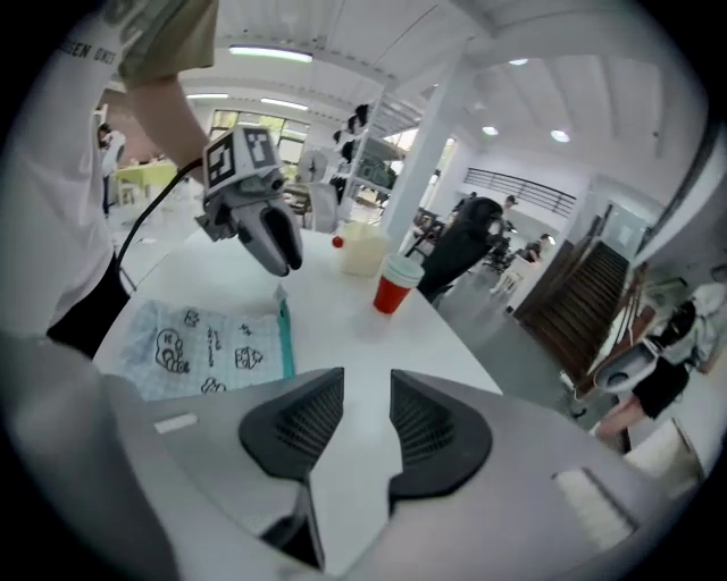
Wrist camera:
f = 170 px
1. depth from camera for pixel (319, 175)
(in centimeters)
374.5 cm
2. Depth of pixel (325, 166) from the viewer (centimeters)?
364.0 cm
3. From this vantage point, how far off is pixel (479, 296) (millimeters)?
2193 mm
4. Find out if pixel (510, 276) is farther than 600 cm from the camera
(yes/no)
No
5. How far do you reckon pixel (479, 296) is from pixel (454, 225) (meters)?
2.107 m
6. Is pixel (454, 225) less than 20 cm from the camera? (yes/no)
No
